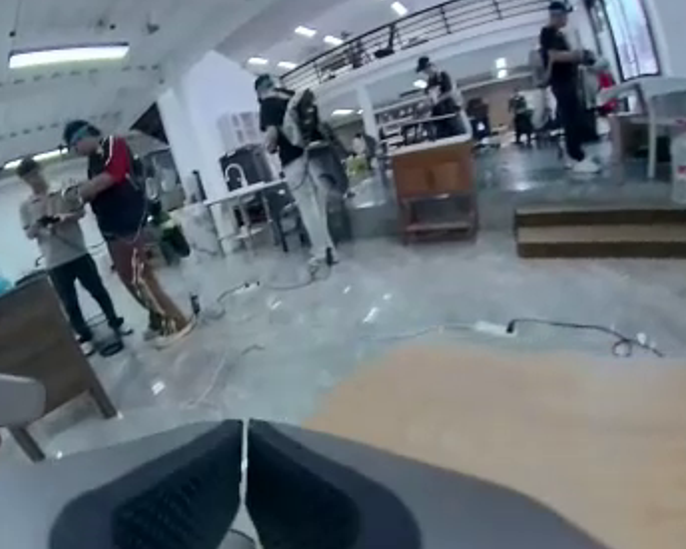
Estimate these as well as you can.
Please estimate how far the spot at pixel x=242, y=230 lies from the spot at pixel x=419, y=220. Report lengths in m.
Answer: 2.08 m
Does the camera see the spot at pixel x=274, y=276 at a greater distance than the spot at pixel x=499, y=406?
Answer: yes
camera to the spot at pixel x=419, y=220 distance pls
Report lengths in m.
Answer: 2.70 m
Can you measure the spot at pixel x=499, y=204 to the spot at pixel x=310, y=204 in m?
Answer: 1.51 m
